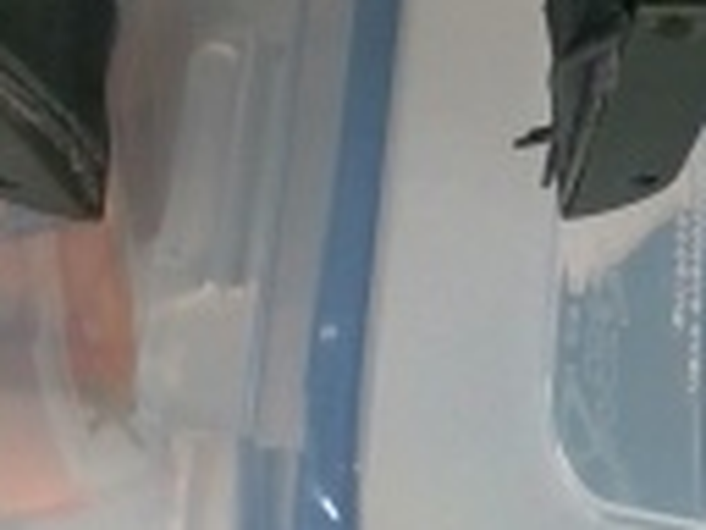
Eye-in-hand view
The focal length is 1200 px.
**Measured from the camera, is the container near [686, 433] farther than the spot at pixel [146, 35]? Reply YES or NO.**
YES.

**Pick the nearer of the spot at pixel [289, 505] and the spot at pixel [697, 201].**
The spot at pixel [289, 505].

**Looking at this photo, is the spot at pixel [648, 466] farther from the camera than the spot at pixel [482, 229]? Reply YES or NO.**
YES.

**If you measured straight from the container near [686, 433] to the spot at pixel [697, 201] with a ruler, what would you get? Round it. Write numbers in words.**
Three centimetres.

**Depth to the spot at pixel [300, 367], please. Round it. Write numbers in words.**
Eight centimetres.

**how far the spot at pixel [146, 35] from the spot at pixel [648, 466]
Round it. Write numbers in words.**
Seven centimetres.

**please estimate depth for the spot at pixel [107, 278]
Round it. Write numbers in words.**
Ten centimetres.

